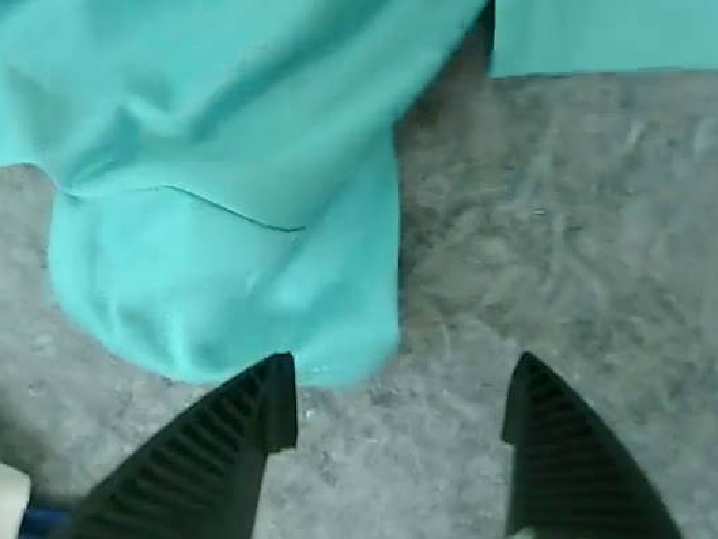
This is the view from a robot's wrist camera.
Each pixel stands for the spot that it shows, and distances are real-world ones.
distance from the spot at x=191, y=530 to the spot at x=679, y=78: 16.3 centimeters
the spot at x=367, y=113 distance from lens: 16.9 centimeters
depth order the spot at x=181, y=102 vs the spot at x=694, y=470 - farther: the spot at x=694, y=470
